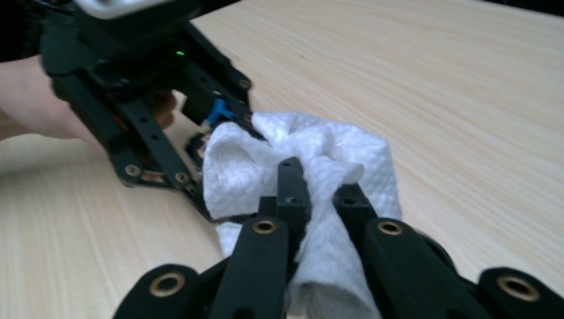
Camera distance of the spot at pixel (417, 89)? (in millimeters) I'd estimate 275 mm.
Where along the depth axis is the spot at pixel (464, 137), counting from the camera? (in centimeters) Maybe 22.7 cm.
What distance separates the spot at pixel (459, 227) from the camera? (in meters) Somewhere near 0.179 m.
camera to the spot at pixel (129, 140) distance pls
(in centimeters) 14.4 cm.
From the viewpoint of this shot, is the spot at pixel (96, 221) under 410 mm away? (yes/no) Yes.
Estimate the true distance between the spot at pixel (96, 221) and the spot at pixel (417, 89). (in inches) The distance is about 11.7 in.
